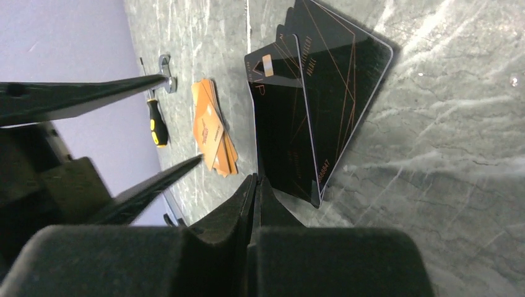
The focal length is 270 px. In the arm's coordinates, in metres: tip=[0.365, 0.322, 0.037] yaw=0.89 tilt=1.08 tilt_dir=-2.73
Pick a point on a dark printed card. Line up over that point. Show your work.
Dark printed card: at (276, 83)
Where the gripper would land: (286, 171)
Offset right in the picture ≈ -0.011 m
Offset up in the picture ≈ 0.050 m
Picture right, in the arm's axes = (cos(yaw), sin(yaw)) = (cos(0.89), sin(0.89)) = (0.629, 0.777)
Picture up, in the arm's axes = (-sin(yaw), cos(yaw)) = (-0.777, 0.629)
Move = offset right * picture right + offset up * picture up = -0.011 * (0.629, 0.777) + 0.050 * (-0.777, 0.629) = (-0.046, 0.023) m
Goal = tip + move = (0.365, 0.322) + (-0.046, 0.023) = (0.319, 0.345) m
Distance to move = sqrt((-0.046)^2 + 0.023^2) = 0.051 m
Lined up before the move (within 0.02 m)? 0.051 >= 0.02, so no
